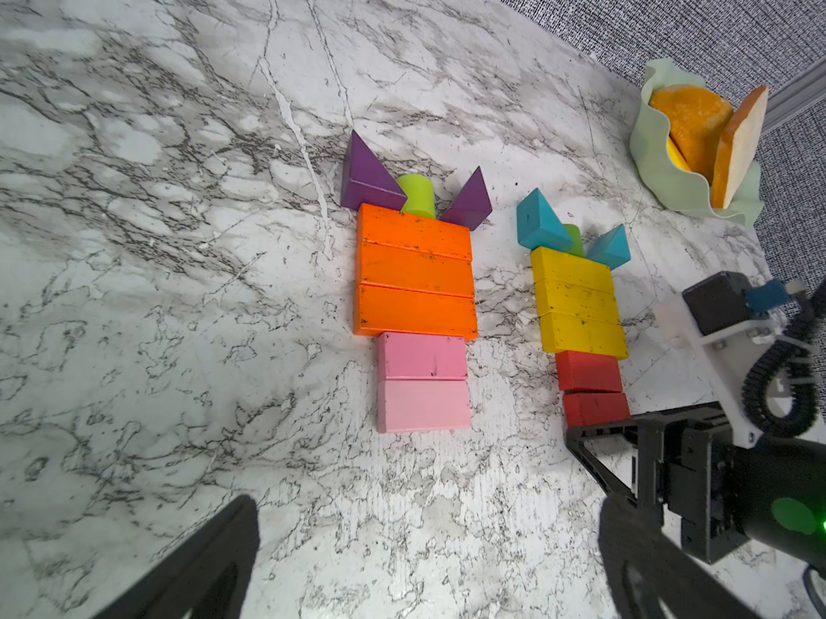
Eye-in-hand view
Query: Measure the sideways offset of the purple triangle @ (371, 185) from the jaws.
Result: 0.033 meters left
Query: How far is it from the fingertips to the red block @ (588, 372)?
Result: 0.235 meters
